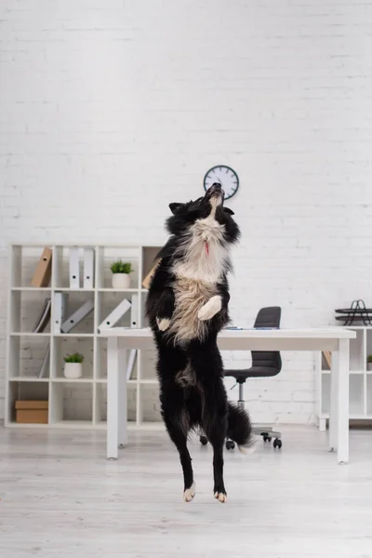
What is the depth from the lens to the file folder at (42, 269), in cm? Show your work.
Edge pixels: (50, 248), (37, 287)
Actual size across the view ≈ 35.0 cm
Size in the image = √((50 − 37)² + (287 − 248)²) = 41 px
Focal length ≈ 720 px
Distance = focal length × actual size / size in the image = 720 × 35.0 / 41 = 614.6 cm
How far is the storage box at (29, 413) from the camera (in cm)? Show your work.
Edge pixels: (15, 412), (48, 412)
Actual size across the view ≈ 27.5 cm
Size in the image = 48 − 15 = 33 px
Distance = focal length × actual size / size in the image = 720 × 27.5 / 33 = 600.0 cm
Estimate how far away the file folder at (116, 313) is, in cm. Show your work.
Edge pixels: (128, 300), (100, 331)
Actual size across the view ≈ 35.0 cm
Size in the image = √((128 − 100)² + (331 − 300)²) = 42 px
Distance = focal length × actual size / size in the image = 720 × 35.0 / 42 = 600.0 cm
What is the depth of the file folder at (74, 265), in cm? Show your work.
Edge pixels: (74, 247), (74, 289)
Actual size across the view ≈ 35.3 cm
Size in the image = 289 − 247 = 42 px
Distance = focal length × actual size / size in the image = 720 × 35.3 / 42 = 605.1 cm
